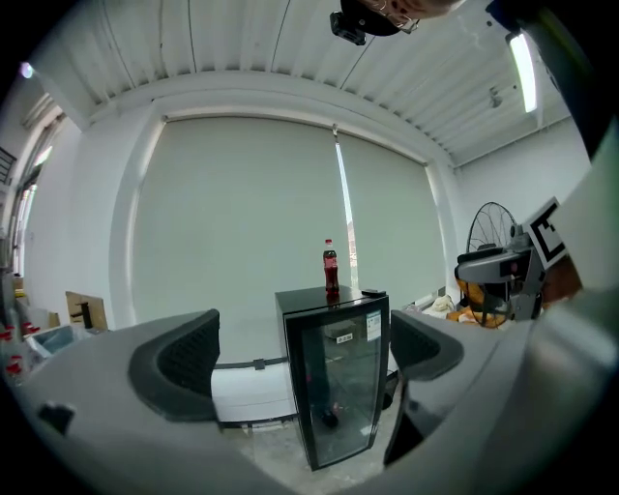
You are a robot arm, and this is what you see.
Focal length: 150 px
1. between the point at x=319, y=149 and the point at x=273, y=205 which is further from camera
point at x=319, y=149
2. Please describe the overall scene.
This is a wide, fisheye view of an indoor room with white walls, a ridged ceiling and large pale roller blinds. In the middle stands a small black cabinet with a glass door and a bottle of dark drink with a red cap on top. Dark gripper fingers reach in from both sides, and assorted equipment and clutter sit around the edges.
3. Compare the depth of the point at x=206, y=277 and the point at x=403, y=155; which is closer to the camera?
point at x=206, y=277
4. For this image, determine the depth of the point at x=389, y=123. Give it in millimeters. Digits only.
1296
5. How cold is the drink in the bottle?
Can't tell from the photo.
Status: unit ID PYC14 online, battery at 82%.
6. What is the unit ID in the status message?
The unit ID is PYC14.
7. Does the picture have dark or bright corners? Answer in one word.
Dark
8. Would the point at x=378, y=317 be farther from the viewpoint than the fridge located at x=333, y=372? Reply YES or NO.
YES.
